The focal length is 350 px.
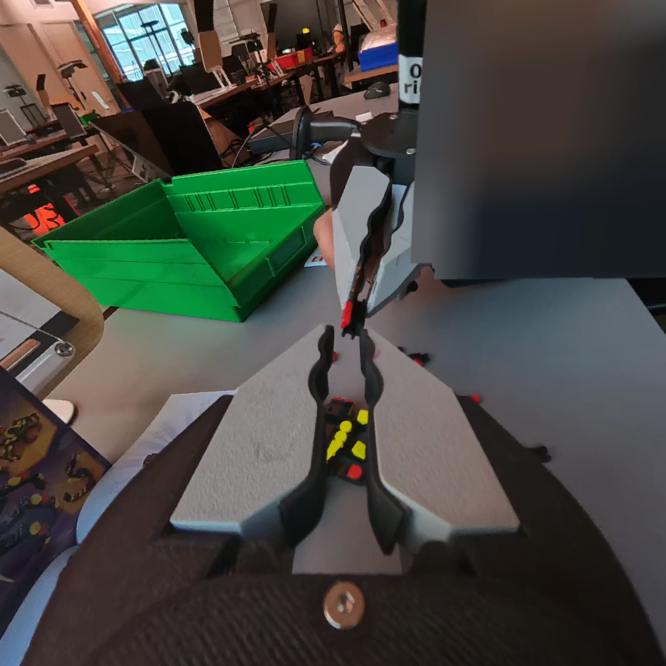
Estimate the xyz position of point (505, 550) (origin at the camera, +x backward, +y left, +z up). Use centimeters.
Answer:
(-5.6, -3.0, -3.8)

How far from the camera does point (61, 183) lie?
1799 millimetres

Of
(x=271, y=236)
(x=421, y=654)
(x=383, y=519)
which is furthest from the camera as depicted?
(x=271, y=236)

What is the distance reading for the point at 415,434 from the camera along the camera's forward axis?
80 mm

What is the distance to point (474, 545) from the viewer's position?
0.187 ft

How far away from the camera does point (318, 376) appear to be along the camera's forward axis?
0.345 feet

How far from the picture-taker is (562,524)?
0.060 metres

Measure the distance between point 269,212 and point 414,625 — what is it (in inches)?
20.60

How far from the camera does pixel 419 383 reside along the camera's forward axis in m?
0.097

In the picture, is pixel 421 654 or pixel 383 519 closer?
pixel 421 654

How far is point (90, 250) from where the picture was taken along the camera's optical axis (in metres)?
0.403

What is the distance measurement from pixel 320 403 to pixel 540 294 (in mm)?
281

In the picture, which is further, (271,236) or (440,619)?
(271,236)

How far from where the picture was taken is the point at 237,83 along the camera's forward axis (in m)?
3.431

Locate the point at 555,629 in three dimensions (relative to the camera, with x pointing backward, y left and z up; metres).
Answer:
(-0.043, -0.030, -0.041)

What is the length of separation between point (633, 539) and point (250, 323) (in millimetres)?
345

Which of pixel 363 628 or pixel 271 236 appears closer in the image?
pixel 363 628

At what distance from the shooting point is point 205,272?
1.132 ft

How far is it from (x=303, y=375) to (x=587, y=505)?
0.173m

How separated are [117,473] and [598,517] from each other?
11.68 inches

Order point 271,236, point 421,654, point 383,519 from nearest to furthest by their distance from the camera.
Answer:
point 421,654
point 383,519
point 271,236

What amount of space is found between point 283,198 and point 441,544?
1.619ft

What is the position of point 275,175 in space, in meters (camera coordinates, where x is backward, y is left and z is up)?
(-0.481, 0.074, 0.205)
